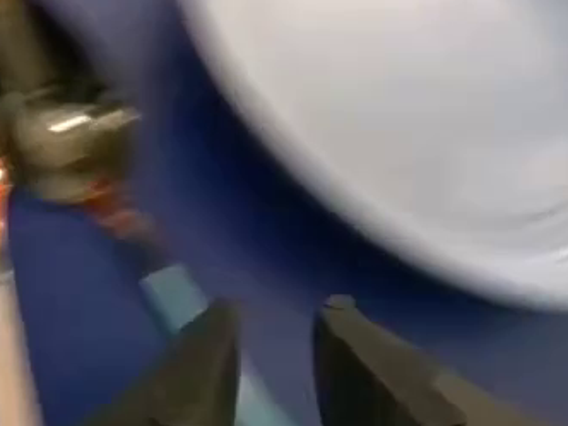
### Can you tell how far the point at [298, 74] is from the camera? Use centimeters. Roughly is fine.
That's 21cm.

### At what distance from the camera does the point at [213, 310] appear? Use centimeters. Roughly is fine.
Close to 10cm.

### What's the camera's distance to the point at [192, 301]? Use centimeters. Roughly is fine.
I'd estimate 17cm.

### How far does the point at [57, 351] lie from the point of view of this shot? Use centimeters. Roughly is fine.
The camera is 14cm from the point at [57, 351].

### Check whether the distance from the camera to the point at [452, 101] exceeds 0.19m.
Yep

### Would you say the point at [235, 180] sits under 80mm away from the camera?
Nope

